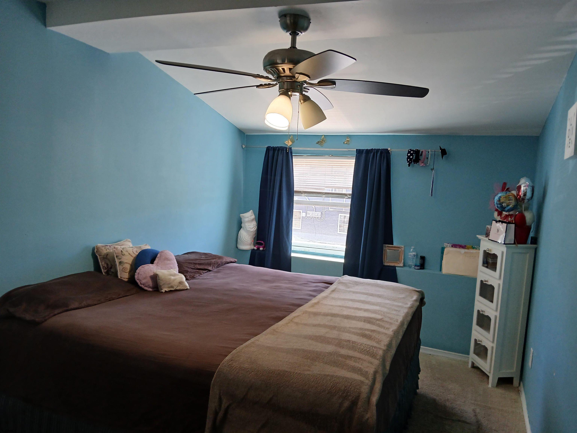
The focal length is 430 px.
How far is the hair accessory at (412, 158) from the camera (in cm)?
391.0
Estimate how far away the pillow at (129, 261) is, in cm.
303.7
